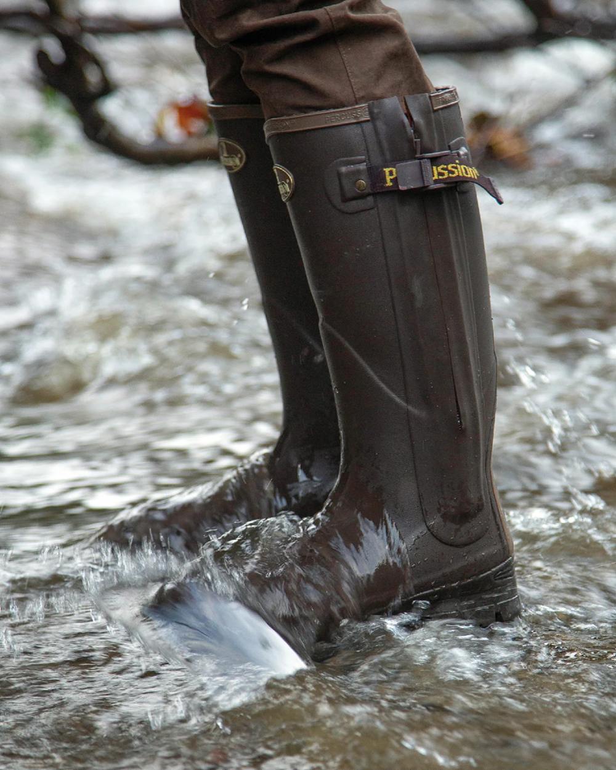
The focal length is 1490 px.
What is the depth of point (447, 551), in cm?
121.3
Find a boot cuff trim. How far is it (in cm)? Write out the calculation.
Location: (345, 114)
Edges: (264, 129), (456, 96)
Span in the image = √((456 − 264)² + (129 − 96)²) = 195 px
Real span ≈ 15.1 cm
Distance from the camera = focal length × real span ÷ span in the image = 1490 × 15.1 ÷ 195 = 115.4 cm
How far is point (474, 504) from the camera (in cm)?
121.9
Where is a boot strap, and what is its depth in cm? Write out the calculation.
Location: (412, 176)
Edges: (339, 179), (487, 176)
Span in the image = √((487 − 339)² + (179 − 176)²) = 148 px
Real span ≈ 11.4 cm
Distance from the camera = focal length × real span ÷ span in the image = 1490 × 11.4 ÷ 148 = 114.8 cm
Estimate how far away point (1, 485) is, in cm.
163.4
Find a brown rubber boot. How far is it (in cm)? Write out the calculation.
Location: (385, 381)
Edges: (369, 612), (400, 100)
Span in the image = √((400 − 369)² + (612 − 100)²) = 513 px
Real span ≈ 40.8 cm
Distance from the camera = focal length × real span ÷ span in the image = 1490 × 40.8 ÷ 513 = 118.5 cm
